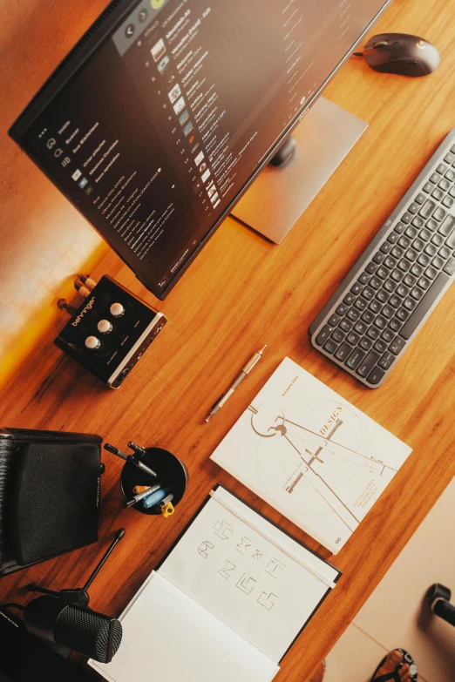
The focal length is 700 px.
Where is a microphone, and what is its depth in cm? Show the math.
Location: (73, 628)
Edge pixels: (23, 611), (119, 644)
Span in the image = √((119 − 23)² + (644 − 611)²) = 102 px
True span ≈ 11.6 cm
Depth = focal length × true span / span in the image = 700 × 11.6 / 102 = 79.6 cm
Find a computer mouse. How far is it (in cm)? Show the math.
Location: (401, 54)
Edge pixels: (363, 50), (439, 59)
Span in the image = √((439 − 363)² + (59 − 50)²) = 77 px
True span ≈ 11.6 cm
Depth = focal length × true span / span in the image = 700 × 11.6 / 77 = 105.5 cm
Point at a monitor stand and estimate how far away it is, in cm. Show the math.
Location: (301, 171)
Edge pixels: (254, 228), (346, 111)
Span in the image = √((346 − 254)² + (228 − 111)²) = 149 px
True span ≈ 22.5 cm
Depth = focal length × true span / span in the image = 700 × 22.5 / 149 = 105.7 cm
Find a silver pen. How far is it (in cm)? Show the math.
Location: (235, 383)
Edge pixels: (206, 421), (266, 343)
Span in the image = √((266 − 206)² + (421 − 343)²) = 98 px
True span ≈ 14.0 cm
Depth = focal length × true span / span in the image = 700 × 14.0 / 98 = 100.0 cm
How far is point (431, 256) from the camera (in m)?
1.021
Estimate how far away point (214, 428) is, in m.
0.998
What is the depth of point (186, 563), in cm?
95.9
